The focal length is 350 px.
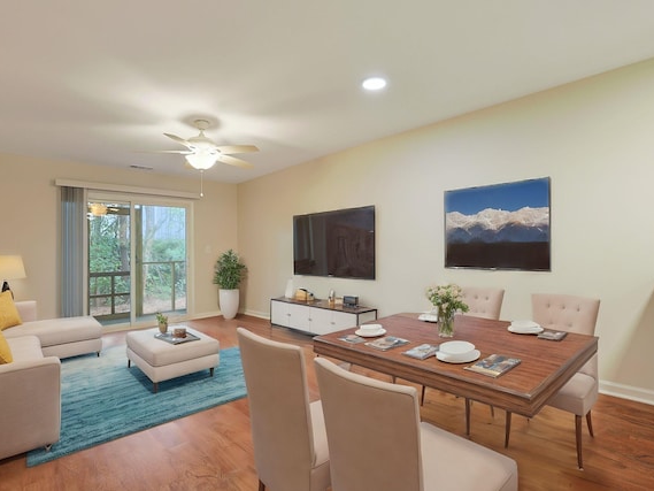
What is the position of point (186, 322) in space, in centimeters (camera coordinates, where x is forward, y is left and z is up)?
(623, 252, -138)

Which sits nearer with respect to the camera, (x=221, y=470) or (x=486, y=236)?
(x=221, y=470)

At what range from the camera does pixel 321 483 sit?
1.38 m

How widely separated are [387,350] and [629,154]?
104 inches

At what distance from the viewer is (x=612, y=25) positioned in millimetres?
2242

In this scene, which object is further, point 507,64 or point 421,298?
point 421,298

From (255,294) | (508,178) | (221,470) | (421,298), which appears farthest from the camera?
(255,294)

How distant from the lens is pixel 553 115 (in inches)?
122

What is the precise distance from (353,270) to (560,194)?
2549mm

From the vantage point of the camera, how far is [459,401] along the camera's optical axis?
9.36 feet

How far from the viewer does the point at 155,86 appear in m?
2.93

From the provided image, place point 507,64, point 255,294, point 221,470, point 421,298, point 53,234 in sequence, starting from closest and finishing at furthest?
point 221,470, point 507,64, point 421,298, point 53,234, point 255,294

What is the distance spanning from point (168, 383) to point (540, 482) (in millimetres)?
3064

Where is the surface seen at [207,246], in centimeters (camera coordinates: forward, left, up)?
(671, 231, -2)

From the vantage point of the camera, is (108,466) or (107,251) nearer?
(108,466)

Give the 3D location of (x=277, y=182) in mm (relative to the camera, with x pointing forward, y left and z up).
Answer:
(6134, 875, 1118)

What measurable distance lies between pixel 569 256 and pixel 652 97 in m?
1.35

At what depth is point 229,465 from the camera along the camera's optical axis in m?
2.11

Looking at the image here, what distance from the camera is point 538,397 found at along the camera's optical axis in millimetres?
1258

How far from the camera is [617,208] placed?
2811 millimetres

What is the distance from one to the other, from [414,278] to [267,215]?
10.7 feet

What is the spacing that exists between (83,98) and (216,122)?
1178mm

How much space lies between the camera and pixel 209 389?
3.20 meters
